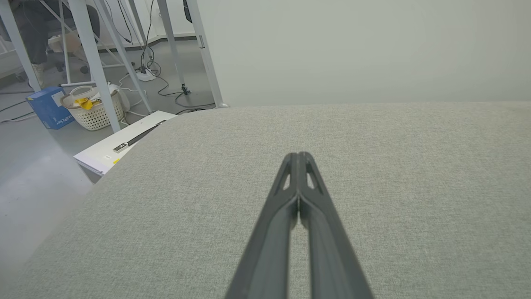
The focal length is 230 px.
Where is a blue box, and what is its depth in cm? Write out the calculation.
Pixel: (54, 114)
Edge pixels: (42, 89), (61, 126)
Size in pixels = √((61 − 42)² + (126 − 89)²) = 42 px
True size ≈ 19.2 cm
Depth = focal length × true size / size in pixels = 230 × 19.2 / 42 = 105.1 cm
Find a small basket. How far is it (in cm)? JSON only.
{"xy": [93, 120], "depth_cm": 104.1}
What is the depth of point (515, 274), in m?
0.172
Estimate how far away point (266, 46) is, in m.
0.589
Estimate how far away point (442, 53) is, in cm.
53.4
